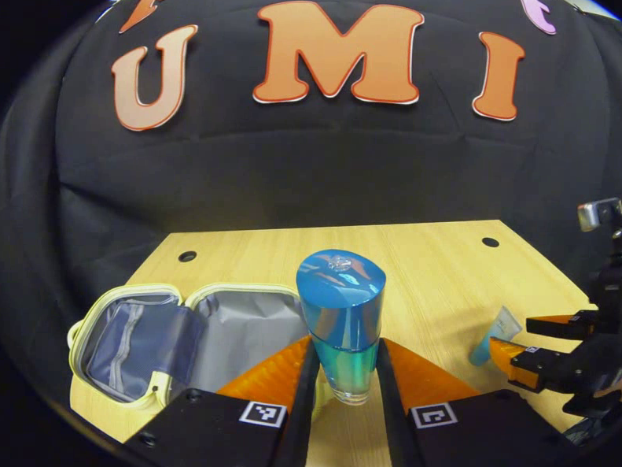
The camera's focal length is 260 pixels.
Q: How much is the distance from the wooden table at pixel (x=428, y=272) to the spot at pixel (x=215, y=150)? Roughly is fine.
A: approx. 61 centimeters
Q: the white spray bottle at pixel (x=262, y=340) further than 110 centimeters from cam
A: can't see any white spray bottle
